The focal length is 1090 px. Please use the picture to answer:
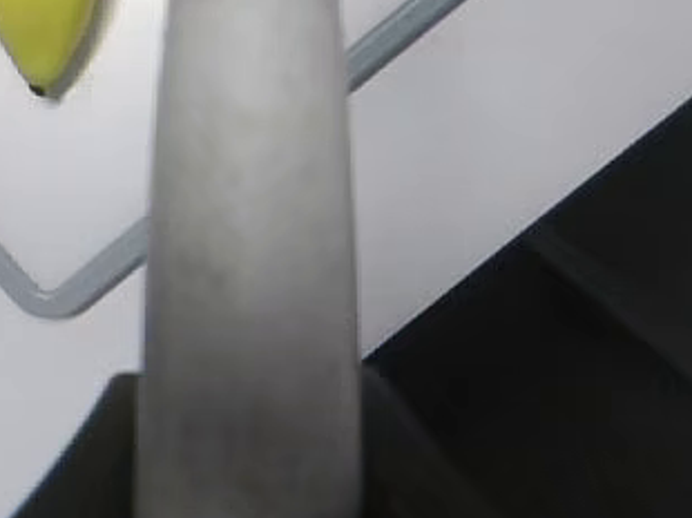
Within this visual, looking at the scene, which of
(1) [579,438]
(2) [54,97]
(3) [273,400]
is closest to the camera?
(3) [273,400]

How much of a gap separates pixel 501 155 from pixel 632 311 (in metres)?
0.065

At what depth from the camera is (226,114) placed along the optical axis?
0.086m

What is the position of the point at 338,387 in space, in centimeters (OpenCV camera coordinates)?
(-0.1, 1.0, 8.9)

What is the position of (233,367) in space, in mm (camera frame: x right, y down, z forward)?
(-9, 8, 84)

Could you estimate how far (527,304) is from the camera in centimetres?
30.7

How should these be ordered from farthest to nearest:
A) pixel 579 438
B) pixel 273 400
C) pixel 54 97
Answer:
1. pixel 54 97
2. pixel 579 438
3. pixel 273 400

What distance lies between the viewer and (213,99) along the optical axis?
8.6 centimetres

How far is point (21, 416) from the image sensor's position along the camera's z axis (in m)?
0.308

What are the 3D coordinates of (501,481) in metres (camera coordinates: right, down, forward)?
(0.036, 0.052, 0.261)

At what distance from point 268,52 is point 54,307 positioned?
0.225 m

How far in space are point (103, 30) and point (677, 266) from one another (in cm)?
16.0

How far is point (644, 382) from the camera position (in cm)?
24.7

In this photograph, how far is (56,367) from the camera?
1.006 feet

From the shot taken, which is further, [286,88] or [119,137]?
[119,137]

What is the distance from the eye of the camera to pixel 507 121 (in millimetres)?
302

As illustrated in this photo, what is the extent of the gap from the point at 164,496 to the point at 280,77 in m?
0.034

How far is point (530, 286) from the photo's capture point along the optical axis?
1.003 ft

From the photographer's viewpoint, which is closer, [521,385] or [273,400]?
[273,400]

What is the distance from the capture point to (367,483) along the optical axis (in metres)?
0.094

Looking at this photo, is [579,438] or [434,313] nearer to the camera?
[579,438]

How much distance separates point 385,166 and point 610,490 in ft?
0.376

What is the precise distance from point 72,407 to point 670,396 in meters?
0.164
